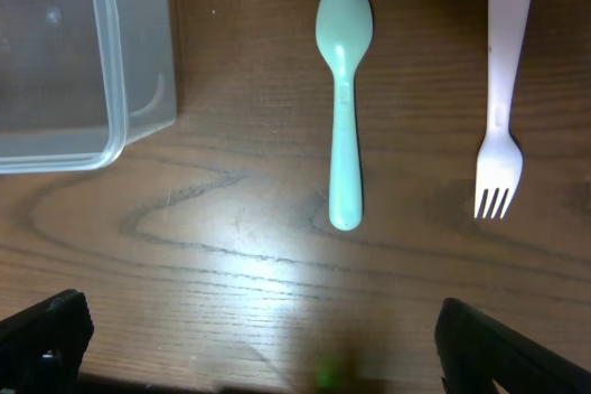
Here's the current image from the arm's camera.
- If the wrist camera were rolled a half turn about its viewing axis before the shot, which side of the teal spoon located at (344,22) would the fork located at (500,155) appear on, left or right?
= left
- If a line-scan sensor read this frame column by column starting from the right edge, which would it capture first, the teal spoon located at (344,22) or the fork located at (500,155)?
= the fork
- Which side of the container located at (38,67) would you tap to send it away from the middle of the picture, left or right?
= right
